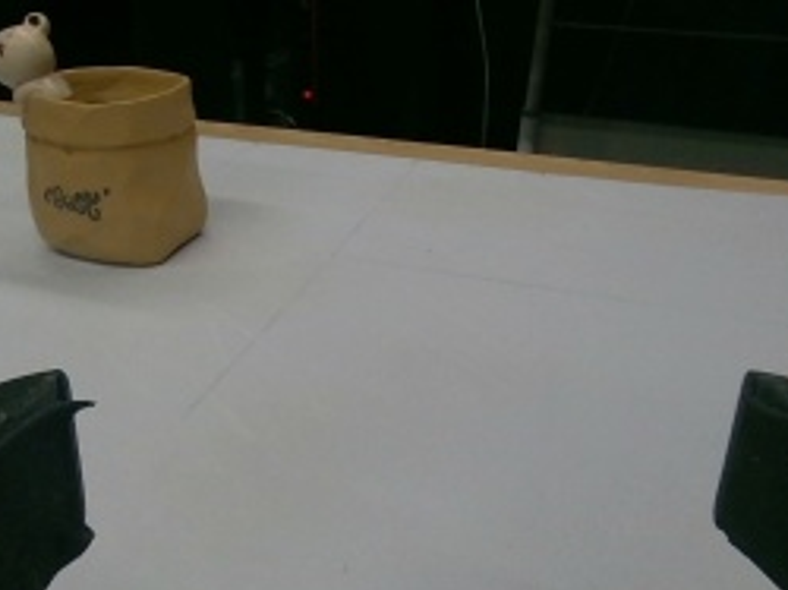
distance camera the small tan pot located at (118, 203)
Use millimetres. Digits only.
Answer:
309
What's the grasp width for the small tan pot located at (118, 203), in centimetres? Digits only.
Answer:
7.6
